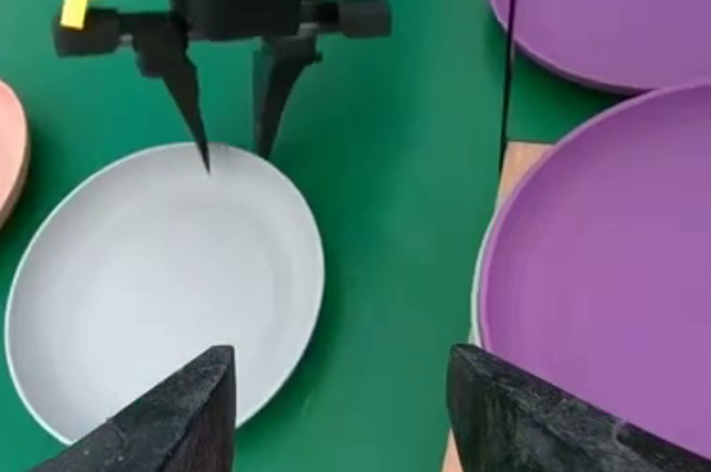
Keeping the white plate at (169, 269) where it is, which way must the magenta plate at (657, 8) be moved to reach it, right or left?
left
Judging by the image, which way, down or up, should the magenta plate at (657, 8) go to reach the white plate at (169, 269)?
down
